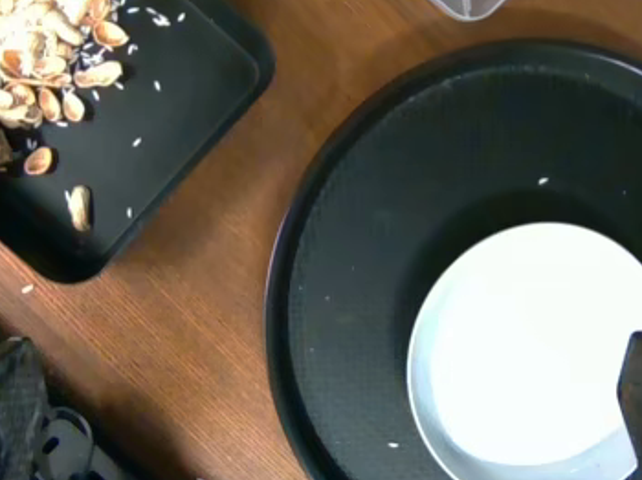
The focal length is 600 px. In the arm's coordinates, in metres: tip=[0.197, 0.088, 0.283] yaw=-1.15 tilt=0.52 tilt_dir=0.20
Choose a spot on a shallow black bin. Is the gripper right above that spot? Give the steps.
Shallow black bin: at (532, 130)
Spot straight below the gripper: (277, 230)
Offset right in the image: about 0.173 m
Offset up in the image: about 0.068 m
Image right, in the arm's axes = (cos(yaw), sin(yaw)) = (cos(-1.15), sin(-1.15)) = (0.408, -0.913)
Image up, in the arm's axes = (-sin(yaw), cos(yaw)) = (0.913, 0.408)
Move = offset right * image right + offset up * image up = 0.173 * (0.408, -0.913) + 0.068 * (0.913, 0.408) = (0.133, -0.130) m
Goal = tip + move = (0.197, 0.088) + (0.133, -0.130) = (0.330, -0.042) m
Distance to move = sqrt(0.133^2 + (-0.130)^2) = 0.186 m
Lined up (within 0.02 m)? 0.186 >= 0.02, so no
